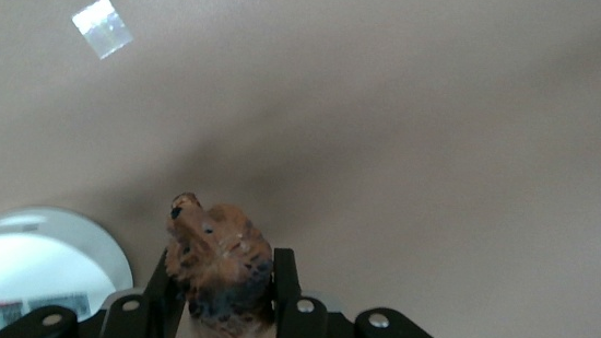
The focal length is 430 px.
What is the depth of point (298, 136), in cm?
28.3
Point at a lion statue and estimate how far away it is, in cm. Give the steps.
Pixel: (216, 265)
Endpoints: (175, 281), (271, 281)
Span in pixels = 271 − 175 = 96 px
Actual span ≈ 3.1 cm
Distance = focal length × actual span / span in pixels = 430 × 3.1 / 96 = 13.9 cm
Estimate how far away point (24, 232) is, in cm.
23.8
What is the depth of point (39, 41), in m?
0.25
